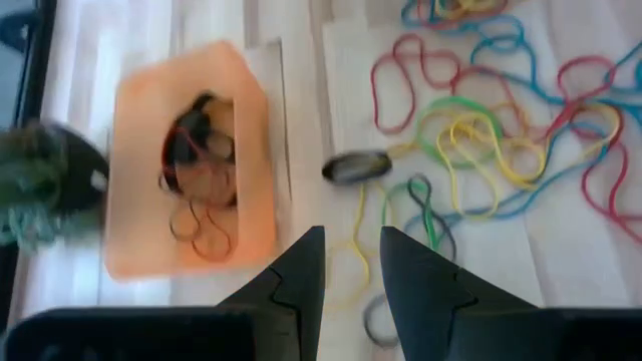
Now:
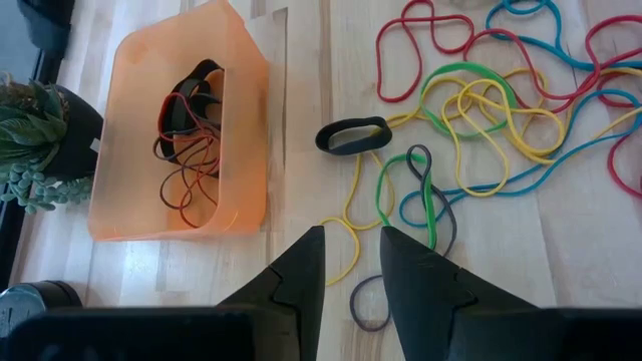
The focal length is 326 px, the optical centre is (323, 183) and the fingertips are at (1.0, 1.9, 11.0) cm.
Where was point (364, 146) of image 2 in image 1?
[367, 175]
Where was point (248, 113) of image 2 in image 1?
[254, 145]
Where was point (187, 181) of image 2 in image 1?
[195, 212]
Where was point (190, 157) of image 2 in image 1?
[196, 189]
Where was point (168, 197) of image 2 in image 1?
[178, 230]
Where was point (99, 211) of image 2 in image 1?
[115, 247]
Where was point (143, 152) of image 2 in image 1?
[148, 186]
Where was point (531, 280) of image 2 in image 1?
[523, 291]
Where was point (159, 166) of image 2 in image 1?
[167, 200]
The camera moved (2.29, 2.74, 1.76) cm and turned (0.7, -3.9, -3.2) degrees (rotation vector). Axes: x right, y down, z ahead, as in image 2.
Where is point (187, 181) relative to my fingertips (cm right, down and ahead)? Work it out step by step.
Match in image 1: (195, 212)
Lens distortion: small
Corrected for the turn = (195, 212) rotated by (-0.7, 3.9, 3.2) degrees = (218, 209)
Shift in x = 218 - 187 = 31 px
Pixels from centre = 218 - 323 = -105 px
Depth = (focal length * move right - pixels from centre * move ahead) / shift = (326 * 2.29 - (-105) * 1.76) / 31 = (746.54 - (-184.8)) / 31 = 931.34 / 31 = 30.0 cm
Right of the camera = (x - centre x) * depth / focal length = (187 - 323) * 30.0 / 326 = -12.5 cm
Down from the camera = (y - centre y) * depth / focal length = (181 - 183) * 30.0 / 326 = -0.2 cm
Offset = (right, down, depth) - fingertips = (-12.5, -0.2, 30.0) - (1.0, 1.9, 11.0) = (-13.5, -2.1, 19.0) cm
If I closed now, would that point be between the fingertips? no
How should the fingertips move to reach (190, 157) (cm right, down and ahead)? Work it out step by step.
Match in image 1: (196, 189)
Lens distortion: small
Corrected for the turn = (196, 189) rotated by (-0.7, 3.9, 3.2) degrees = (221, 186)
Shift in x = 221 - 190 = 31 px
Pixels from centre = 221 - 323 = -102 px
Depth = (focal length * move right - pixels from centre * move ahead) / shift = (326 * 2.29 - (-102) * 1.76) / 31 = (746.54 - (-179.52)) / 31 = 926.06 / 31 = 29.9 cm
Right of the camera = (x - centre x) * depth / focal length = (190 - 323) * 29.9 / 326 = -12.2 cm
Down from the camera = (y - centre y) * depth / focal length = (157 - 183) * 29.9 / 326 = -2.4 cm
Offset = (right, down, depth) - fingertips = (-12.2, -2.4, 29.9) - (1.0, 1.9, 11.0) = (-13.2, -4.3, 18.9) cm
If I closed now, would that point be between the fingertips? no
